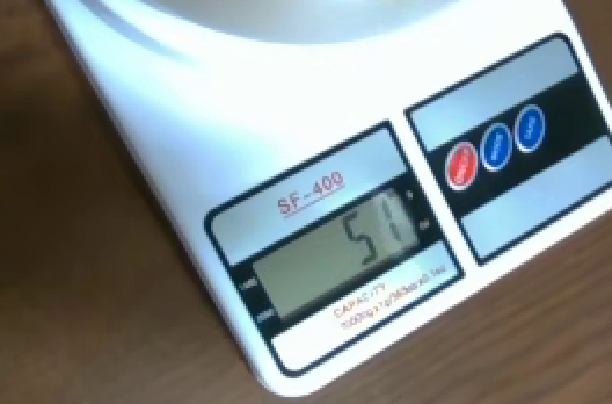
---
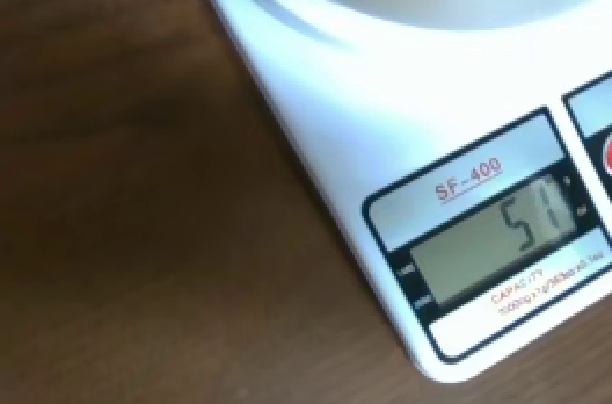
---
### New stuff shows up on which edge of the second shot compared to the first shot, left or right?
left

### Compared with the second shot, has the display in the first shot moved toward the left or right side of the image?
left

